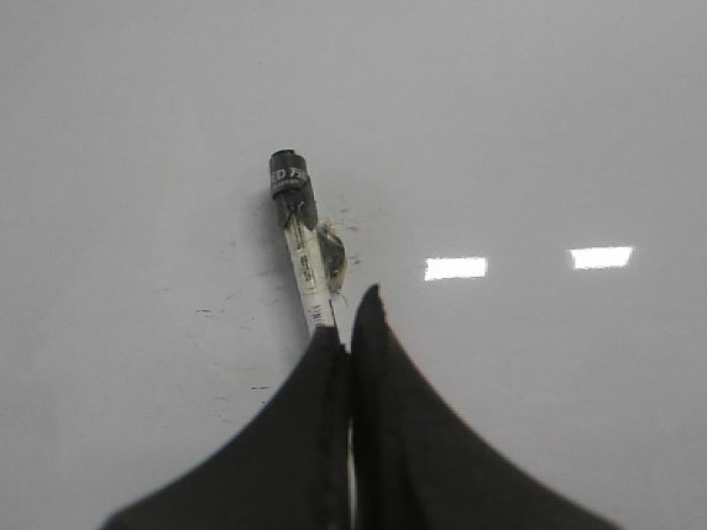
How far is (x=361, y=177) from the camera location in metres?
0.335

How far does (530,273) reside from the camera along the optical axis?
0.326 meters

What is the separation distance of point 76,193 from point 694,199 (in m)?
0.337

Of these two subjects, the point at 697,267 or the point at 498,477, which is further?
the point at 697,267

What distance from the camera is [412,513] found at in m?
0.067

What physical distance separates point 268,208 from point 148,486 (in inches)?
6.18

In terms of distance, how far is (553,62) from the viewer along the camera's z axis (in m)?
0.335

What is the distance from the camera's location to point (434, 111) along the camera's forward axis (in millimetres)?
336

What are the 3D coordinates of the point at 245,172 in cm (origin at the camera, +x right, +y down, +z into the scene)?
(-6.1, -5.2, 33.7)

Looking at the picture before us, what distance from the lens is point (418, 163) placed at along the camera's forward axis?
0.334 meters

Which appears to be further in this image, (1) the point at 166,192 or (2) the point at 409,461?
(1) the point at 166,192

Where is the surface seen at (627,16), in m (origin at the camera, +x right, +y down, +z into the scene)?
(0.154, -0.139, 0.335)

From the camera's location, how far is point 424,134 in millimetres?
335

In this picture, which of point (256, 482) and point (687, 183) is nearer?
point (256, 482)

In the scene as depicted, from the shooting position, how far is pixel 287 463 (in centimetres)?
7.2

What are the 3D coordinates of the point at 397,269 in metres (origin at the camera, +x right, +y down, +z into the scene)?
(0.024, 0.003, 0.329)

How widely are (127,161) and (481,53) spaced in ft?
0.683

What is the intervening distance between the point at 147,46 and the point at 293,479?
0.334m

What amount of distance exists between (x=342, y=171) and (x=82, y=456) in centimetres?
20.4

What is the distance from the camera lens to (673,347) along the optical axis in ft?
1.047

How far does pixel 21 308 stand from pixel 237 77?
17.3 centimetres
